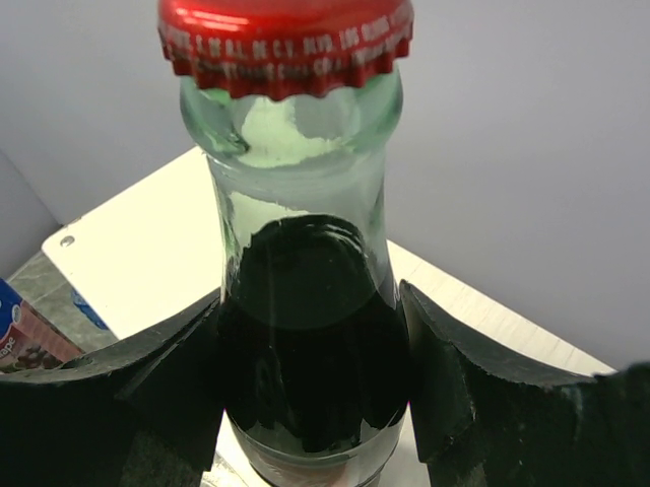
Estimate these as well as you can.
How far away from the fingertips is the bottle located at (291,85)? Tell me briefly.
Looks like 9.9 cm.
Sideways move to line up with the red cap, please. Tell me briefly.
My estimate is 0.2 cm left.
